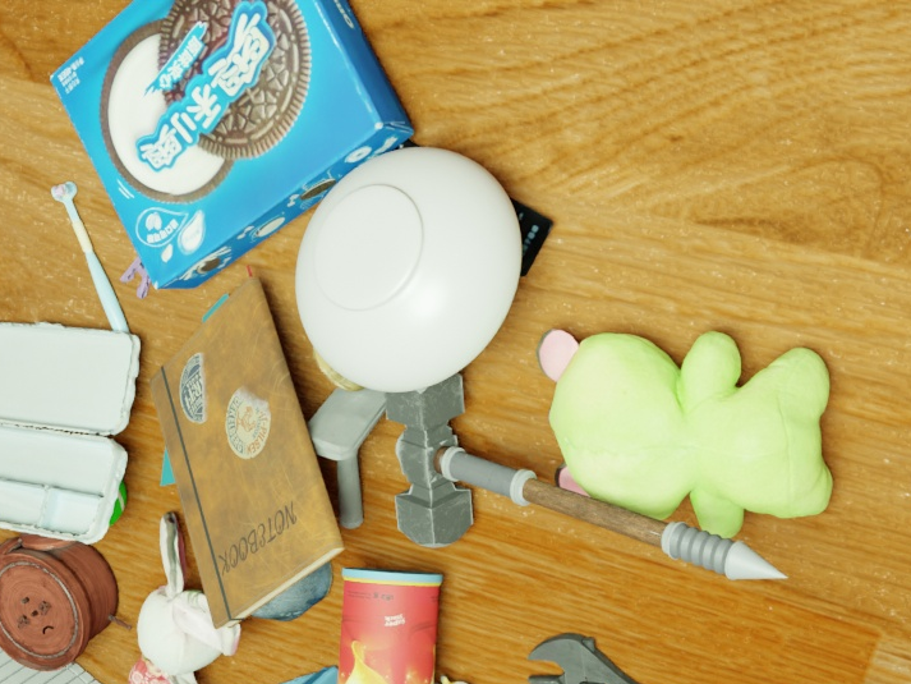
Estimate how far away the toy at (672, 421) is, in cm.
80.5
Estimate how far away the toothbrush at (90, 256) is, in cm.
101.4
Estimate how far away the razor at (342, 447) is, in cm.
94.2
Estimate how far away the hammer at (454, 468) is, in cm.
80.1
